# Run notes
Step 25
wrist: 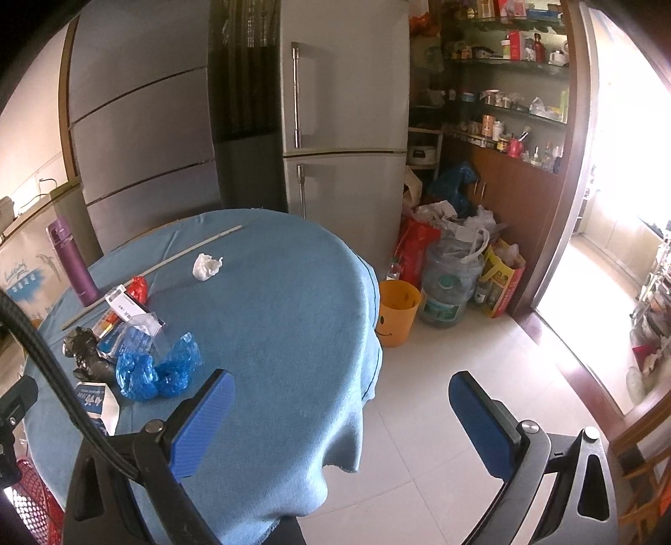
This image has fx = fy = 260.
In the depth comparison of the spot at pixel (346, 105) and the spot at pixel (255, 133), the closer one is the spot at pixel (346, 105).
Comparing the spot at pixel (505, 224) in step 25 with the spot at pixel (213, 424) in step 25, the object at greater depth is the spot at pixel (505, 224) in step 25.
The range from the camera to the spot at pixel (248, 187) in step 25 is 53.9 inches.
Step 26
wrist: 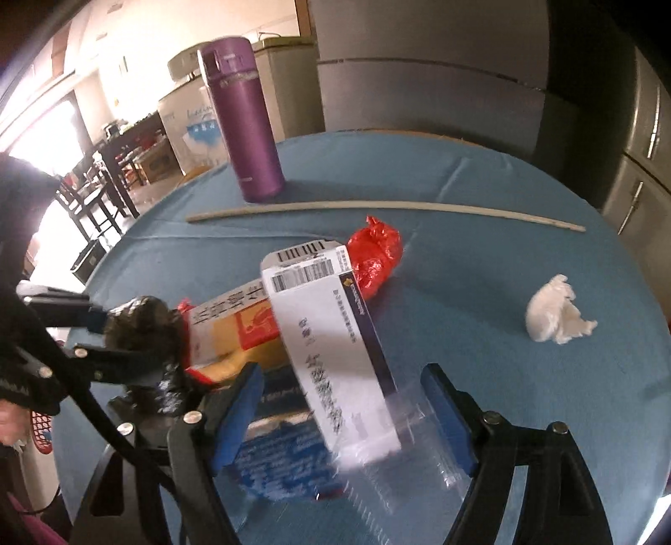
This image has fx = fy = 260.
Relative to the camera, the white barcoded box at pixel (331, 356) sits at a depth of 4.6 inches.
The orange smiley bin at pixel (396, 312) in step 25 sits 36.9 inches from the camera.
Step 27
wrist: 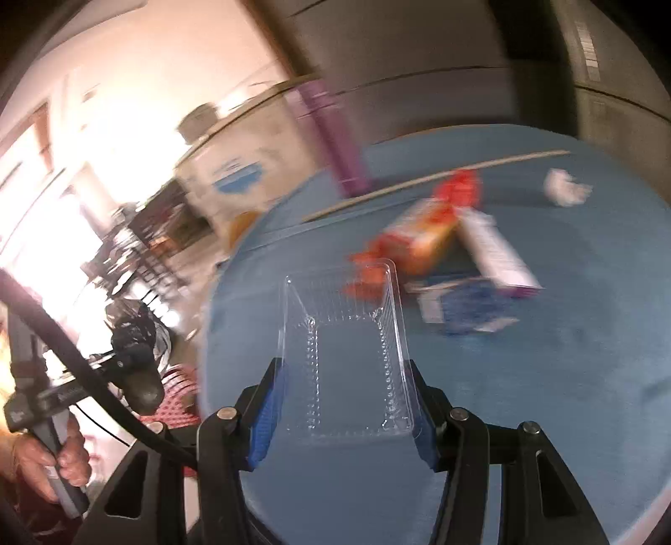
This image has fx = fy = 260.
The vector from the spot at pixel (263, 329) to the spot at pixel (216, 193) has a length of 55.4 inches.
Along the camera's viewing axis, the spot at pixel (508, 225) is 10.1 inches out.
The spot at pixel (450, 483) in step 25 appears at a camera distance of 24.3 inches.
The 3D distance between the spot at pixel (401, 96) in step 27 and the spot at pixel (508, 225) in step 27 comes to 23.3 inches.
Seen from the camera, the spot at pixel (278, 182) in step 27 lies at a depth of 44.6 inches.
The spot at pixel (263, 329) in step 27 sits 12.4 inches from the camera.
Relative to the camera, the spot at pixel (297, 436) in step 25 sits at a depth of 9.4 inches.
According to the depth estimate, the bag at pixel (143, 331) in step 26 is 4.7 inches from the camera.
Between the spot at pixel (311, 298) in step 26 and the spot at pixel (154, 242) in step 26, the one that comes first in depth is the spot at pixel (311, 298) in step 26.
